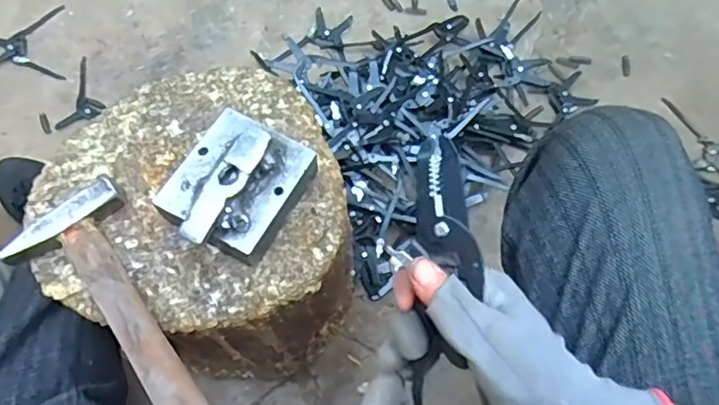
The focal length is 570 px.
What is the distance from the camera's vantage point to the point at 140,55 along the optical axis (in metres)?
0.898

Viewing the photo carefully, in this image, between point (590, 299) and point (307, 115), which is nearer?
point (590, 299)

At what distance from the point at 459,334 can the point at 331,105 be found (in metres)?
0.527

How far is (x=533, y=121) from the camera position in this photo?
0.807m

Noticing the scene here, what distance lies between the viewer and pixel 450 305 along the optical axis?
0.920ft

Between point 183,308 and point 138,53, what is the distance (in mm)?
622

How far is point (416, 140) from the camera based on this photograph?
0.752 metres

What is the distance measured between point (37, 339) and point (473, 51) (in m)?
0.667

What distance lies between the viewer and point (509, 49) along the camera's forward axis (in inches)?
33.40

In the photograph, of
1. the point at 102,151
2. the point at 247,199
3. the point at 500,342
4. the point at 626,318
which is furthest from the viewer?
the point at 102,151

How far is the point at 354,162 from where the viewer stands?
0.743 meters

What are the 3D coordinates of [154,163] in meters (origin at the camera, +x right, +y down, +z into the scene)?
(-0.165, -0.031, 0.458)

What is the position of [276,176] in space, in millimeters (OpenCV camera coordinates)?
(-60, -19, 412)

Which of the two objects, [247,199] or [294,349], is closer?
[247,199]

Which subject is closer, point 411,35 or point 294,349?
point 294,349

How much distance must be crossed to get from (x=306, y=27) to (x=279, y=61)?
0.135 metres

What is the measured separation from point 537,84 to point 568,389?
0.648 m

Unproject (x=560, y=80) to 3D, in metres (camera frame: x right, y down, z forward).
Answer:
(0.301, -0.183, 0.851)

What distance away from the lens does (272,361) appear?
58.9cm

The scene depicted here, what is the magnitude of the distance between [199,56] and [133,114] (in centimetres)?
45.1

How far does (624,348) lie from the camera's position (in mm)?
352

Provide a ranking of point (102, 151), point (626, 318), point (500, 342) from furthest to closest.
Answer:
point (102, 151) > point (626, 318) > point (500, 342)

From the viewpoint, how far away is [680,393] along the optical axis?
34.3 centimetres
